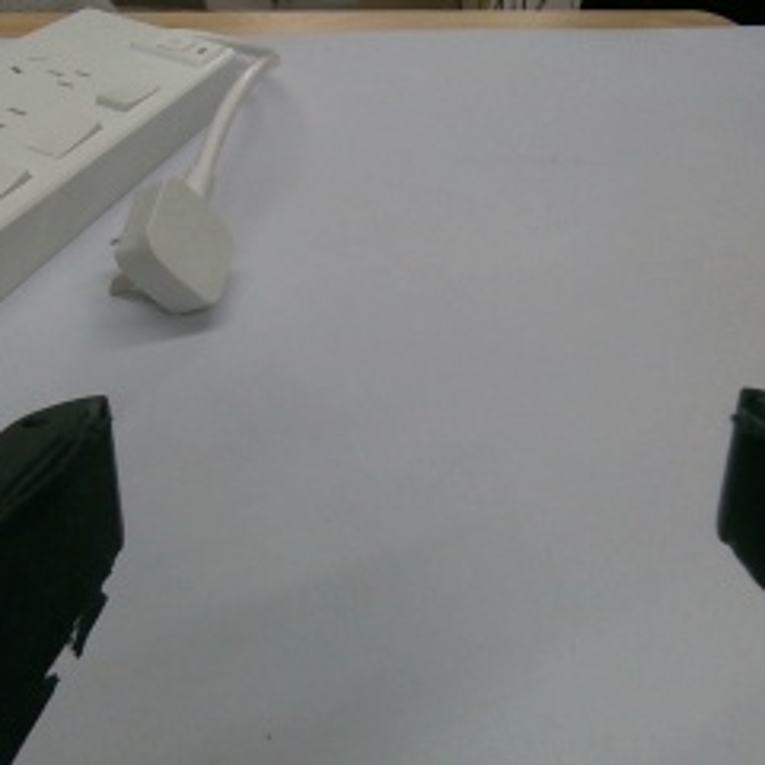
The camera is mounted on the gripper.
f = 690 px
<question>Quick check: is the plug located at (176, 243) narrow enough for fingers that open to 8 cm?
[A] Yes
[B] No</question>
<answer>[A] Yes</answer>
<question>Holding the camera still, in which sideways direction must the plug be moved to be centred in the image?
[A] left
[B] right</question>
<answer>[B] right</answer>
